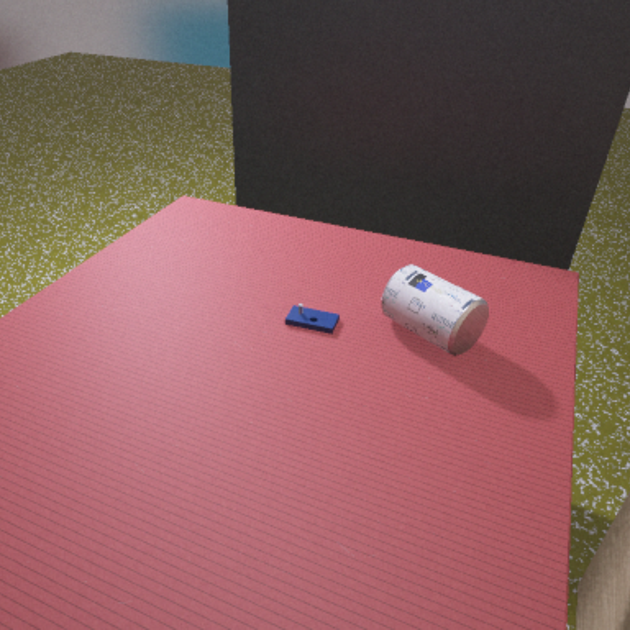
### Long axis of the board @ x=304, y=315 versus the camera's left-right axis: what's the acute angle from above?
17 deg

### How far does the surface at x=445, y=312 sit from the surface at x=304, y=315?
178 mm

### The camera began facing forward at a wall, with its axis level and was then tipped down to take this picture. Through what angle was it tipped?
35 deg

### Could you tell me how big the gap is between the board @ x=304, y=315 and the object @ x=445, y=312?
55 mm

